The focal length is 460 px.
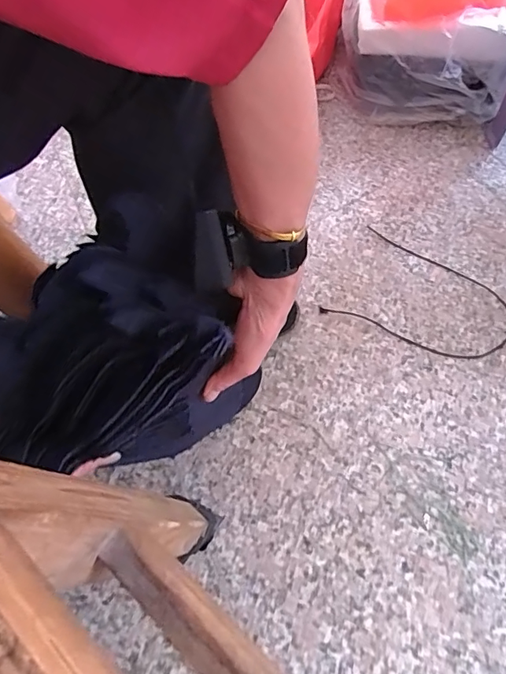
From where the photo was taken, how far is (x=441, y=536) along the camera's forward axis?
0.50 m

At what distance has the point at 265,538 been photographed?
0.54m

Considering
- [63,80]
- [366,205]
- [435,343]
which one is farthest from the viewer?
[366,205]

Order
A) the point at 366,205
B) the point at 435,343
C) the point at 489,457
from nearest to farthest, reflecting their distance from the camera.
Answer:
the point at 489,457 → the point at 435,343 → the point at 366,205

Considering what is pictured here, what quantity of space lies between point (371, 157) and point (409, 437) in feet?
1.40

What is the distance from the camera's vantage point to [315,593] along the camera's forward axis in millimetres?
510

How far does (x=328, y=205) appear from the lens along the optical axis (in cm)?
66.9

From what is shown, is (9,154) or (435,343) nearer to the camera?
(9,154)

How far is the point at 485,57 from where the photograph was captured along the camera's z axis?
58.0 cm

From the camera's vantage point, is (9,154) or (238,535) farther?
(238,535)

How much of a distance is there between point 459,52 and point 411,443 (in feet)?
1.81

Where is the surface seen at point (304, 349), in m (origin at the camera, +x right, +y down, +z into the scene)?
(0.069, 0.010, 0.599)

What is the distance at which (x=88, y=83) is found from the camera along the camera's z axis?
0.29 metres

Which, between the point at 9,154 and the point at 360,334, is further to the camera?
the point at 360,334

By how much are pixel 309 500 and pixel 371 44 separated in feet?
1.98

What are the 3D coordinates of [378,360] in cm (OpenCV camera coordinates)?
(15.9, 2.3, 57.5)

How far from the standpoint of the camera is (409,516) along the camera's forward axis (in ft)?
1.68

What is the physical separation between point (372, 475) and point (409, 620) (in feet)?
0.40

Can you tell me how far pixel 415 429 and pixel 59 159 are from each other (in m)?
0.71

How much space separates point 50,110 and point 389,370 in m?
0.44

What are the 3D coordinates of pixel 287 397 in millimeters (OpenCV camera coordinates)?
(47, 63, 582)

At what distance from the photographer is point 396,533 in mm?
510

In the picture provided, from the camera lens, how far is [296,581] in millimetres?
517
